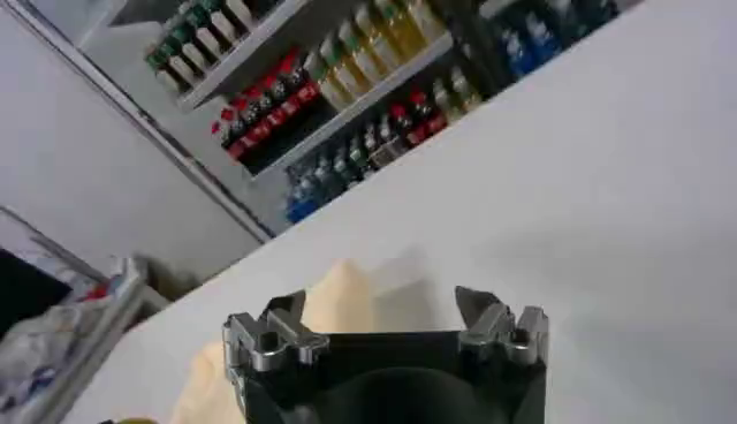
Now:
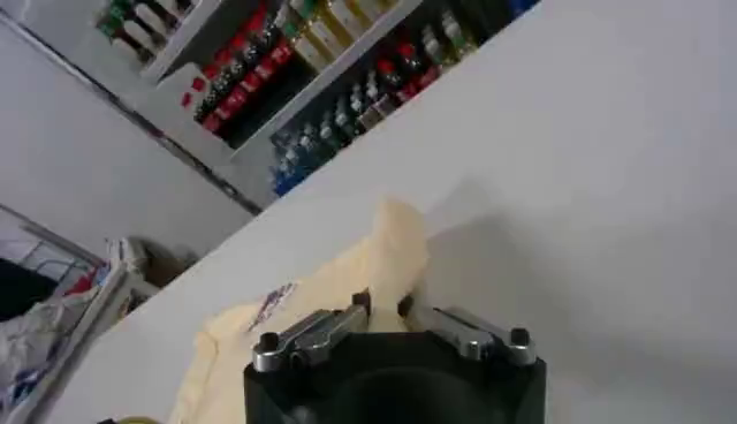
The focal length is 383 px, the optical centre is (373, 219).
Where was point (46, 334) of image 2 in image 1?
[65, 334]
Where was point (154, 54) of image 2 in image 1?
[193, 86]
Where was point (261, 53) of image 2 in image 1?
[290, 91]
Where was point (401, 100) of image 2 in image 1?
[411, 143]
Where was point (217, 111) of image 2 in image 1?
[242, 139]
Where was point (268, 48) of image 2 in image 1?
[296, 88]
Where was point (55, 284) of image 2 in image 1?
[70, 290]
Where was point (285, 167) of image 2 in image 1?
[299, 195]
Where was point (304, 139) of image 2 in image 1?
[319, 171]
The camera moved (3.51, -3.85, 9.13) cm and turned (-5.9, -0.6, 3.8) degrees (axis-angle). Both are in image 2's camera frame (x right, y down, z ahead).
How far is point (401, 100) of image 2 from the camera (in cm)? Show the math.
In image 1: (411, 143)
Lens distortion: small
With the camera's turn undone = (411, 143) rotated by (5.9, 0.6, -3.8) degrees = (410, 98)
Shift in x = 410 − 401 = 9 px, too small to triangulate
Depth by eye ≈ 120.9 cm
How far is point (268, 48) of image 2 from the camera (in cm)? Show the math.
In image 1: (296, 88)
Lens distortion: small
With the camera's turn undone = (296, 88) rotated by (5.9, 0.6, -3.8) degrees = (287, 48)
Shift in x = 287 − 268 = 19 px
Pixels from centre = 287 − 373 = -86 px
Depth = (focal length × move right − pixels from centre × move ahead) / shift = (383 × 3.51 − (-86) × 9.13) / 19 = (1344.33 − (-785.18)) / 19 = 2129.51 / 19 = 112.1 cm
